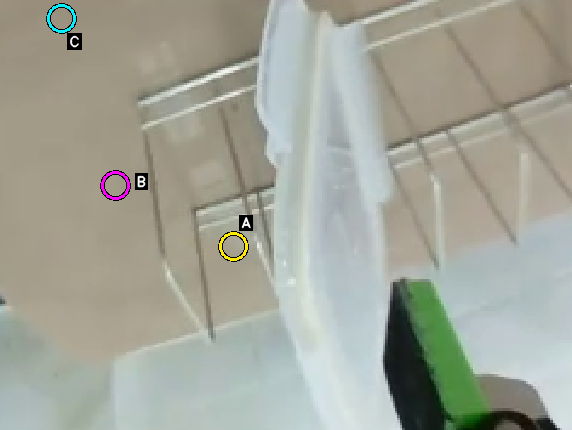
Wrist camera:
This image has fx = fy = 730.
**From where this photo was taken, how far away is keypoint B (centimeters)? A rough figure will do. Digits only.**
38

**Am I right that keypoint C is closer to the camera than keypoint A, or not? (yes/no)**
yes

